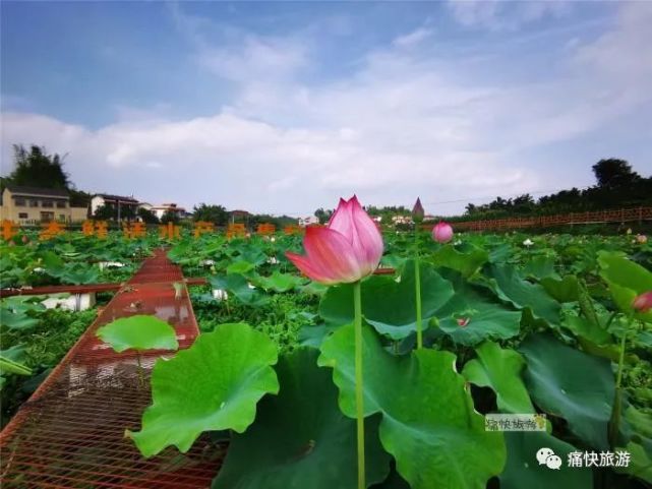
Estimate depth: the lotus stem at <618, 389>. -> ~1.4 m
